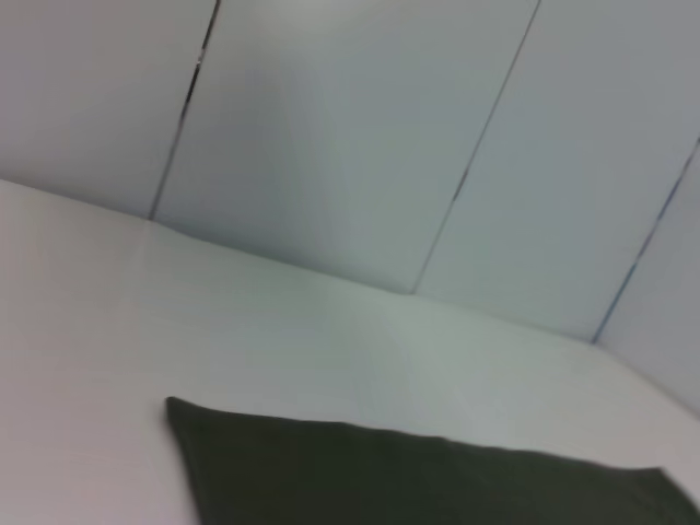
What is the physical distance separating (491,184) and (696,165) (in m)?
0.357

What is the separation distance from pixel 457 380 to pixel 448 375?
0.034 feet

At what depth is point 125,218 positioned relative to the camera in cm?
80.3

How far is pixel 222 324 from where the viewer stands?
2.027 ft

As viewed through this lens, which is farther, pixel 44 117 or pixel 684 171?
pixel 684 171

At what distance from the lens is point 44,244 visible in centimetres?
63.8

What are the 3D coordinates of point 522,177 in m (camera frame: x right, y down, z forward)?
(0.262, -0.130, 0.976)

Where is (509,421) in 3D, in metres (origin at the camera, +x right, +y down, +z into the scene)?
(0.165, 0.154, 0.665)

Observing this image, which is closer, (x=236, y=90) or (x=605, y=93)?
(x=236, y=90)

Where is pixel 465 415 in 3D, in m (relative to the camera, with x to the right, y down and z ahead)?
(0.117, 0.142, 0.637)

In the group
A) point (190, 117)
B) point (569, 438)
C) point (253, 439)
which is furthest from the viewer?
point (190, 117)

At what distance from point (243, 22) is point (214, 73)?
0.220 feet

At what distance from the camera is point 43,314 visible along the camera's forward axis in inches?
20.03

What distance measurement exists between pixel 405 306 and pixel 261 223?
0.224 meters

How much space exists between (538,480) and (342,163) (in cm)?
47.5

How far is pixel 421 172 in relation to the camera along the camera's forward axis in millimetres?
919

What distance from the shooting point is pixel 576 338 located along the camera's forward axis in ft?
3.705

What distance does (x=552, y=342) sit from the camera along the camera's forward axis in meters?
1.035

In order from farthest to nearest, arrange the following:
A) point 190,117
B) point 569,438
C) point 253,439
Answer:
point 190,117
point 569,438
point 253,439

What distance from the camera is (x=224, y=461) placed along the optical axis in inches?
16.40

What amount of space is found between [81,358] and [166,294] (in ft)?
0.552

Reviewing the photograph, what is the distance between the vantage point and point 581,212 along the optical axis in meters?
1.038

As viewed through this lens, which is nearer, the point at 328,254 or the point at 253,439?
the point at 253,439
